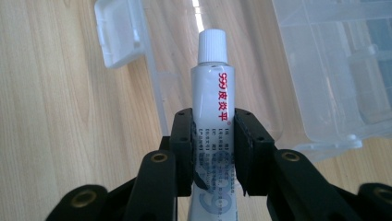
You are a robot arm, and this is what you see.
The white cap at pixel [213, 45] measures 14 mm across.
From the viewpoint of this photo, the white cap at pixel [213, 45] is 98 mm away.
